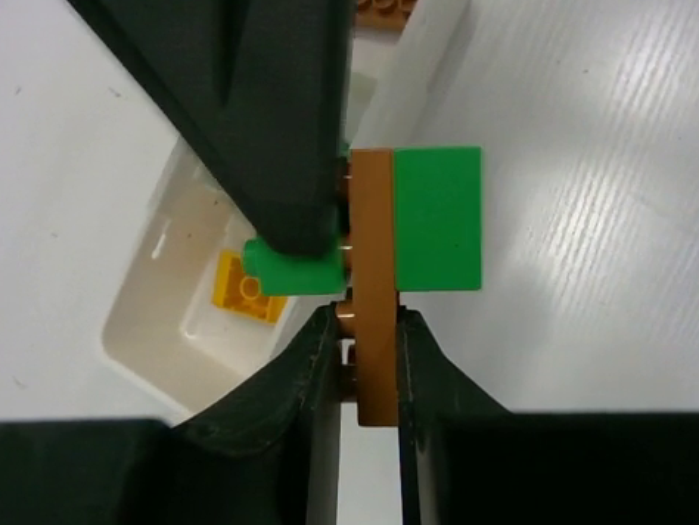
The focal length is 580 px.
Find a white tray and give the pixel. column 431, row 21
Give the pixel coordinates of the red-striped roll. no red-striped roll visible
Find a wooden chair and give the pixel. not found
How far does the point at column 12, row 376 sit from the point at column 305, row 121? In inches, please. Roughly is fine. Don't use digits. fifteen inches
